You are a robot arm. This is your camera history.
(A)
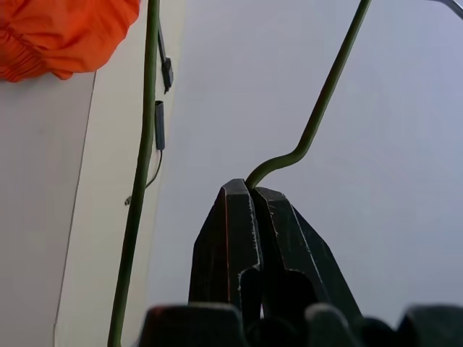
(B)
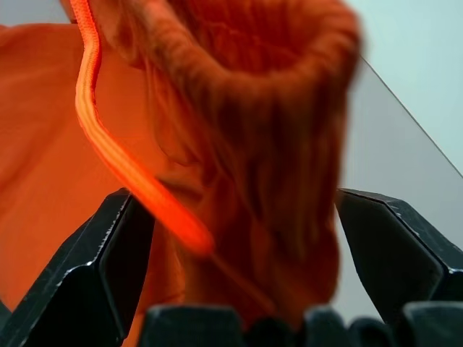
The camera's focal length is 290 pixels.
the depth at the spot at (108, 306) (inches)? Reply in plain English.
The z-distance from the camera to the spot at (108, 306) is 2.5 inches.
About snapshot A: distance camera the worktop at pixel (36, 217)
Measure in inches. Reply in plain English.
From where the picture was taken, the worktop at pixel (36, 217) is about 10.8 inches away.
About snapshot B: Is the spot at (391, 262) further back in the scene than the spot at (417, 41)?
No.
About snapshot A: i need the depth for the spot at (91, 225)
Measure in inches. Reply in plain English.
Measured from the camera, the spot at (91, 225) is 14.2 inches away.
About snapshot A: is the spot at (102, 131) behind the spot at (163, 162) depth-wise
No.
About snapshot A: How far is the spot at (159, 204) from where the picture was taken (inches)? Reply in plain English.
Relative to the camera, the spot at (159, 204) sits at a depth of 24.8 inches.
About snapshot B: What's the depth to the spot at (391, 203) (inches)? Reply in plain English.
Measured from the camera, the spot at (391, 203) is 3.0 inches away.
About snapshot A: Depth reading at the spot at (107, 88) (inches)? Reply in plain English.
The spot at (107, 88) appears at a camera distance of 13.4 inches.
